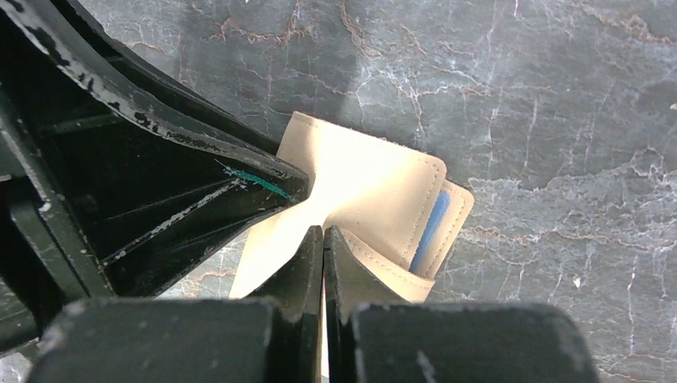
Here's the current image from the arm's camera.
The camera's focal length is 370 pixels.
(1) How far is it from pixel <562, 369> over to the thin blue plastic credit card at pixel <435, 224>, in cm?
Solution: 12.6 centimetres
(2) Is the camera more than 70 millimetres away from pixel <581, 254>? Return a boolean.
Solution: True
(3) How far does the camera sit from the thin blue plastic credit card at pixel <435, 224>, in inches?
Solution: 6.1 inches
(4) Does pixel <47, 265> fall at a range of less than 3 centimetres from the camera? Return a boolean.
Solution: False
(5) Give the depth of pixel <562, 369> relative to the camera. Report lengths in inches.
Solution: 1.2 inches
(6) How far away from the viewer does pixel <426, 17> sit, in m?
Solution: 0.152 metres
